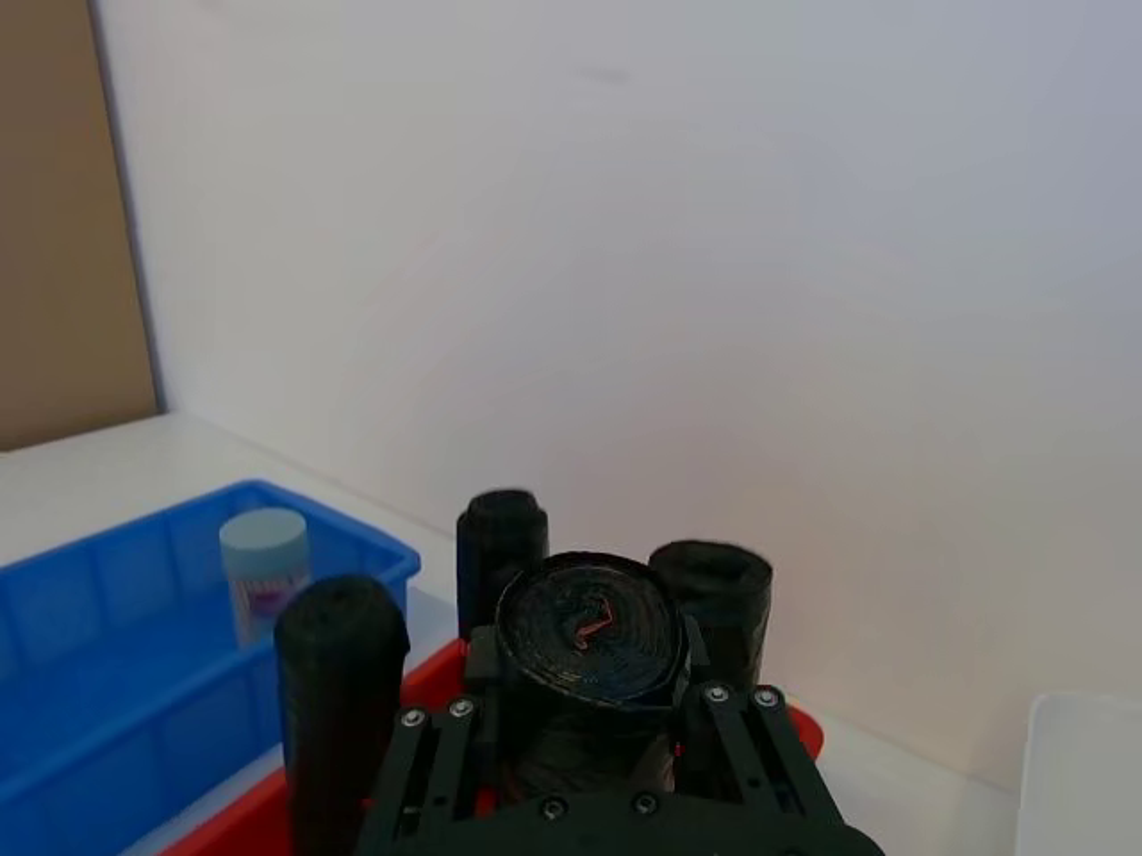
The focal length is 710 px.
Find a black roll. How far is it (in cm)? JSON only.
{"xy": [719, 584], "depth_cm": 25.3}
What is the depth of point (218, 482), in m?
0.66
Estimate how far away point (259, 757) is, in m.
0.37
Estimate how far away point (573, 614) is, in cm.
14.9
